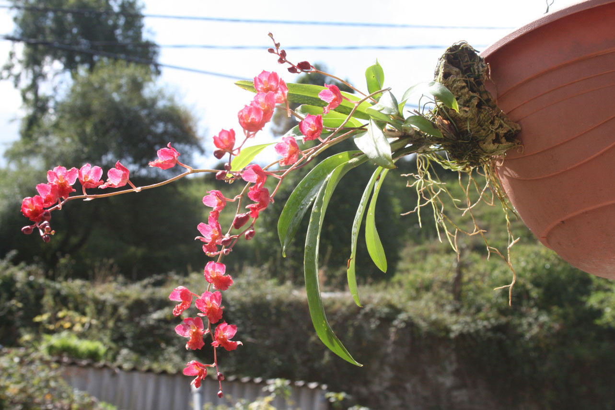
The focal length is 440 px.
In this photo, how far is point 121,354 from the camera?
13.3 feet

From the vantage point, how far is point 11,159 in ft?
26.7

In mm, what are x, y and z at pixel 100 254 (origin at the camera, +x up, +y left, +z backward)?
(-873, 3618, -7629)

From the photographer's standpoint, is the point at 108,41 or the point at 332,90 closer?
the point at 332,90

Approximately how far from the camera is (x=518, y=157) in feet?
1.70

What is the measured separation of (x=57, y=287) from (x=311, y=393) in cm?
323

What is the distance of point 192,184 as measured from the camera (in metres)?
9.43

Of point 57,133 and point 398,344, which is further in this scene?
point 57,133

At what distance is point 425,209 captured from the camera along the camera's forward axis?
856 cm

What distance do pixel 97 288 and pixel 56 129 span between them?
4797 millimetres

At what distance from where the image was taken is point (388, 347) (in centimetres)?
430

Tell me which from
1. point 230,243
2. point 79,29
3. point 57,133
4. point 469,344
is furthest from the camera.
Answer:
point 79,29

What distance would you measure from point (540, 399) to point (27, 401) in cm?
415

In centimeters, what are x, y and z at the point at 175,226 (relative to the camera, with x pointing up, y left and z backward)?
(-39, 245, -809)

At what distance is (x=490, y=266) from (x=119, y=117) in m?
6.62

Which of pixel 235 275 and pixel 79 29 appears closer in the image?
pixel 235 275

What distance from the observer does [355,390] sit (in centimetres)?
416

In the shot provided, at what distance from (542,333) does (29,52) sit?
12.0 metres

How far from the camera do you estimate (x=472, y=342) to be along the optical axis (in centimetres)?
421

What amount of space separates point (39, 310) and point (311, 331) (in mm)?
2917

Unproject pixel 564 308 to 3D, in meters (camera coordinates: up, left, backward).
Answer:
(-1.02, -2.52, -4.28)

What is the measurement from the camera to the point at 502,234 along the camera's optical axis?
21.9ft

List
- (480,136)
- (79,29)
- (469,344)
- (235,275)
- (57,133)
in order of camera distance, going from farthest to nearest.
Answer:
(79,29)
(57,133)
(235,275)
(469,344)
(480,136)
